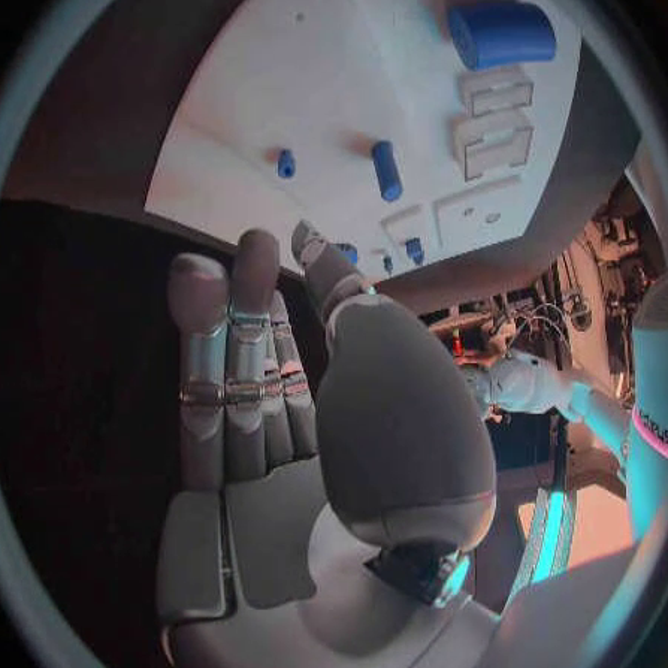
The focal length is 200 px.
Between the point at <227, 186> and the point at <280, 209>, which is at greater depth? The point at <280, 209> is more distant.
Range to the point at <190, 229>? 7.1 inches from the camera.
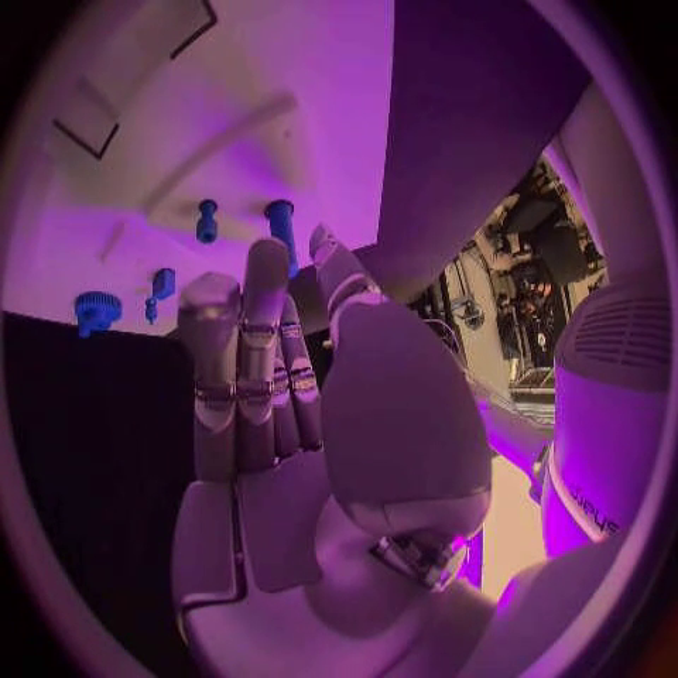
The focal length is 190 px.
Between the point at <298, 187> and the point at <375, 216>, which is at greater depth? The point at <375, 216> is more distant.
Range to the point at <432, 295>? 21.2 inches from the camera.
